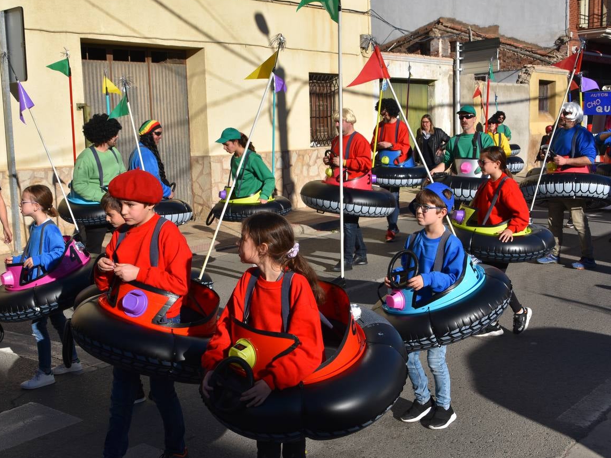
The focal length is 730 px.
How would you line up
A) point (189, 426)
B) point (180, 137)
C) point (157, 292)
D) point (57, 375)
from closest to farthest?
point (157, 292)
point (189, 426)
point (57, 375)
point (180, 137)

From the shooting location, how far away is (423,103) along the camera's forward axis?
2000 cm

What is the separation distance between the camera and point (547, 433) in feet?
14.7

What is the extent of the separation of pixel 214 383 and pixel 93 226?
5.34 m

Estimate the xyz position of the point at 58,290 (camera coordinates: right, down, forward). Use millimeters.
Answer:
(-1699, 424, 4975)

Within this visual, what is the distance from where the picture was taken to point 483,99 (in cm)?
2166

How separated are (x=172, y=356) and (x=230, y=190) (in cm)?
318

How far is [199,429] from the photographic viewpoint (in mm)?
4636

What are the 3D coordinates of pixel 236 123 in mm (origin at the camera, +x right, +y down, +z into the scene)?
(-1337, -2050, 14115)

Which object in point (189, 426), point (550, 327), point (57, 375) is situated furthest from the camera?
point (550, 327)

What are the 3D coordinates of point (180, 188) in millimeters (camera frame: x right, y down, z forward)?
(-2352, -762, 13666)

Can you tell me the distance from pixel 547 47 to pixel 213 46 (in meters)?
17.7

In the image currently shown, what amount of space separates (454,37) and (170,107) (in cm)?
1393

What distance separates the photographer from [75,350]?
19.1ft

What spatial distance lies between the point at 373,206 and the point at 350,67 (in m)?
8.49

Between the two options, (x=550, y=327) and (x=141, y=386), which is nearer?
(x=141, y=386)

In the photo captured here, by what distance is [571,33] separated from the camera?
88.2ft

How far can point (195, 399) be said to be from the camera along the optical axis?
5.16 meters

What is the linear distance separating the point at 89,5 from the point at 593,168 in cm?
801

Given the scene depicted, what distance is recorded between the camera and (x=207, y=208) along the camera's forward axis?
13.7 metres

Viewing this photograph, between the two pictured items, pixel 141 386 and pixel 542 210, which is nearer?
pixel 141 386

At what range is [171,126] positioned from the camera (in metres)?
13.4

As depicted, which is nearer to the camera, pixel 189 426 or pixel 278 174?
pixel 189 426
